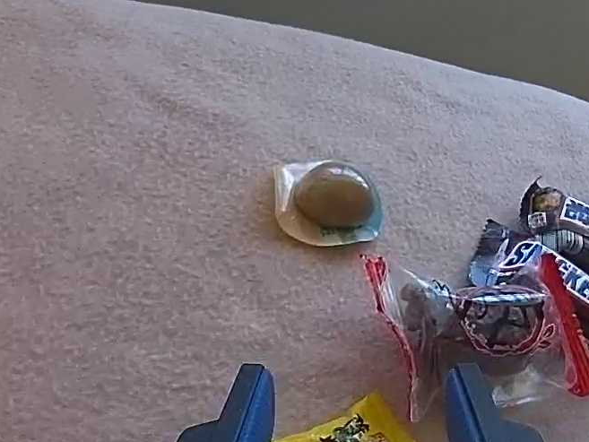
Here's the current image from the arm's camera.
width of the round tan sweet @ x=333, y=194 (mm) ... 28
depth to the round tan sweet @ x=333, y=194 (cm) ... 19.3
